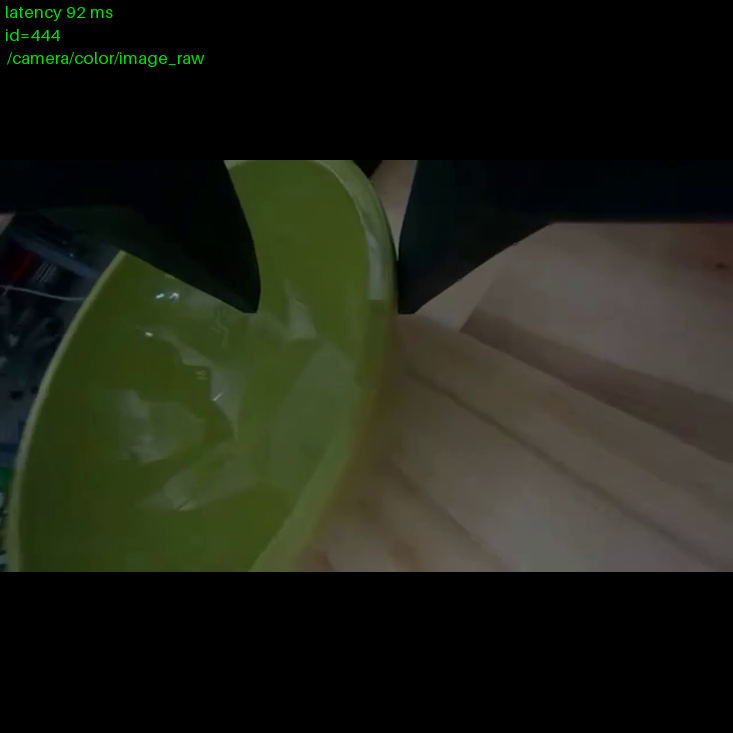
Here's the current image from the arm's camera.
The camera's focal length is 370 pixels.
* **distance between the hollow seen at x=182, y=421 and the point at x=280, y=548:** 12 cm.
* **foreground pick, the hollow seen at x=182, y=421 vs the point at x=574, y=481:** The point at x=574, y=481.
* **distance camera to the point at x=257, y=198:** 15 cm.
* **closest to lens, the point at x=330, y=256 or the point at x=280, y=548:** The point at x=280, y=548.
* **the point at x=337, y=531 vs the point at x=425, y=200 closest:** The point at x=425, y=200.
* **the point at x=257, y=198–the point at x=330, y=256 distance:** 4 cm.
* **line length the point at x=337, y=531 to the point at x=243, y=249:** 12 cm.
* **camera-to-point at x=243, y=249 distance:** 9 cm.
